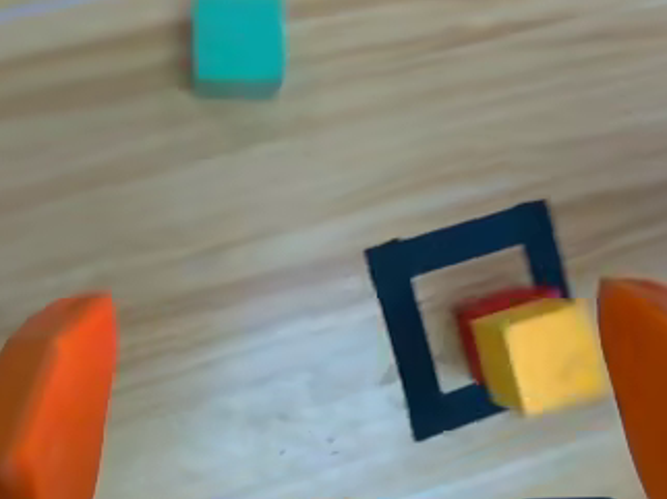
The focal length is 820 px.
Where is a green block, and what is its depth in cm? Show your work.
Location: (239, 40)
Opposite edges: (191, 44), (284, 44)
Apparent size = 284 − 191 = 93 px
True size ≈ 4.1 cm
Depth = focal length × true size ÷ apparent size = 820 × 4.1 ÷ 93 = 36.2 cm
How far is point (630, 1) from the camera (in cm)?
43.3
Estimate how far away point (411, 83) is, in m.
0.416
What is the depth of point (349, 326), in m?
0.414
